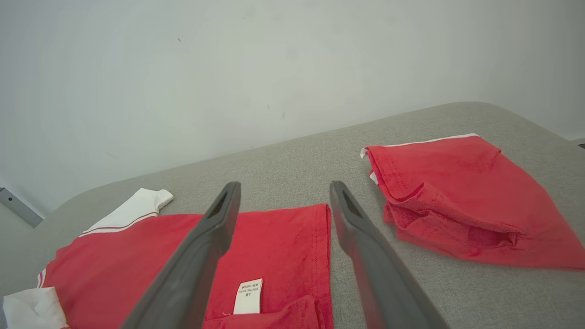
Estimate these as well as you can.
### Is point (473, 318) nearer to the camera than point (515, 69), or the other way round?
Point (473, 318).

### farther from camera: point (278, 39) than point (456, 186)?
Yes.

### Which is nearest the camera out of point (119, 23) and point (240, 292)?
Point (240, 292).

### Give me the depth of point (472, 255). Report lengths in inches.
7.3 inches.

